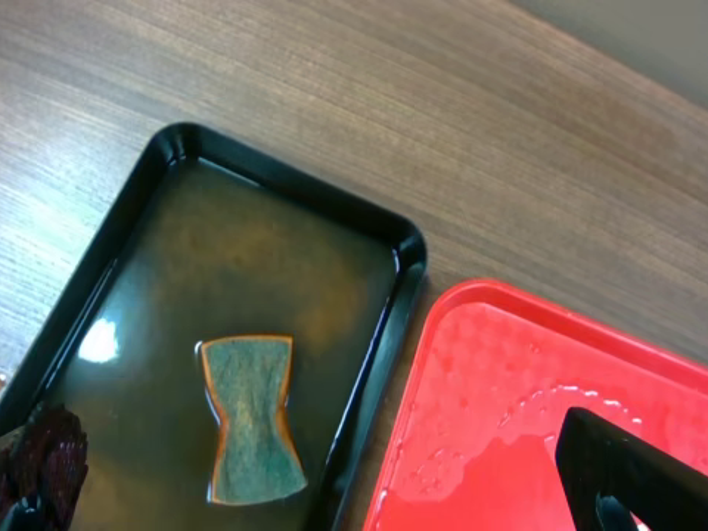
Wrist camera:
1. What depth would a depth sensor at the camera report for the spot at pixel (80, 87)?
32.3cm
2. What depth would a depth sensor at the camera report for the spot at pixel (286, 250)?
32.7cm
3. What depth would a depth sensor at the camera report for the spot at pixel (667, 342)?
38.9cm
